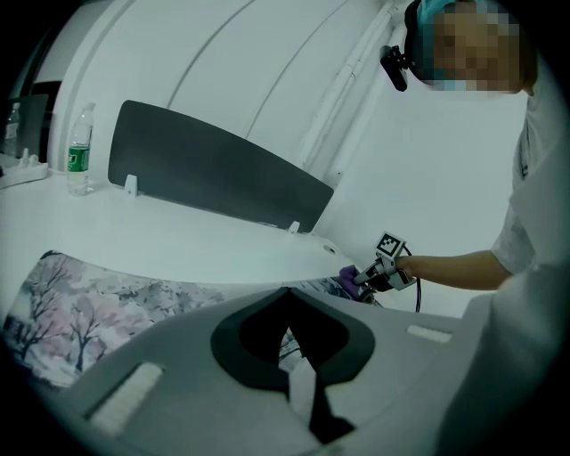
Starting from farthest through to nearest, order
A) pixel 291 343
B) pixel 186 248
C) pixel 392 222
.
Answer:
pixel 392 222 > pixel 186 248 > pixel 291 343

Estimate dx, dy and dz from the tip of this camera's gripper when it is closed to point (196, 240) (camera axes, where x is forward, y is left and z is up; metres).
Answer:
(0.162, 0.216, 0.018)

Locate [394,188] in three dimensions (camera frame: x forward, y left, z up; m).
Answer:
(0.528, -0.511, 0.173)

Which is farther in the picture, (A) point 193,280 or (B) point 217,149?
(B) point 217,149

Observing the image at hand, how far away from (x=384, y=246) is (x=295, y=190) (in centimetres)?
35.1

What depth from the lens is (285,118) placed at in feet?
1.50

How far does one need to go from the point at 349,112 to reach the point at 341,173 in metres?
0.35

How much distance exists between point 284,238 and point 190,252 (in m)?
0.33

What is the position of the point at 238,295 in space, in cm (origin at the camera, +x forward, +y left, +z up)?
(20.8, 8.5, -12.2)

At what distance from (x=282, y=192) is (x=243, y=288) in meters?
0.35

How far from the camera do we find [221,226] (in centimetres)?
37.2

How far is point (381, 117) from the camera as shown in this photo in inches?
22.13

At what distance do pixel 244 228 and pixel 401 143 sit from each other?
0.84 metres

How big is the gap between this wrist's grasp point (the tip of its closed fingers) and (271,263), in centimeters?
23.6

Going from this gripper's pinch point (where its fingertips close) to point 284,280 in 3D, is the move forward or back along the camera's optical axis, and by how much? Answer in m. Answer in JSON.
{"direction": "forward", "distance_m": 0.188}

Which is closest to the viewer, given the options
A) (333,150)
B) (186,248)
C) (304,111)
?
(186,248)

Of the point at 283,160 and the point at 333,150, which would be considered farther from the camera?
the point at 333,150

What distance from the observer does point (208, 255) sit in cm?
25.4

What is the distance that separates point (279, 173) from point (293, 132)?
0.24m

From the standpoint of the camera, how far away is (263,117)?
1.389 ft

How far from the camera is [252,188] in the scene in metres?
0.42

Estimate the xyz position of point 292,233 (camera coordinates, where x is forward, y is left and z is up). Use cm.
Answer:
(59.1, -2.2, -4.1)

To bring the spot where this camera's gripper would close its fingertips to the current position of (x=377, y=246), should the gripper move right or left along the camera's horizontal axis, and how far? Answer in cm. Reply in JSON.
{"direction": "right", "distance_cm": 25.1}

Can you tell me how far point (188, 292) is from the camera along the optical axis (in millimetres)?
164

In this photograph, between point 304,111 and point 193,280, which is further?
point 304,111

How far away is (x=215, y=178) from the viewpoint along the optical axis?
358mm

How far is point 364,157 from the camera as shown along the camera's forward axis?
0.65m
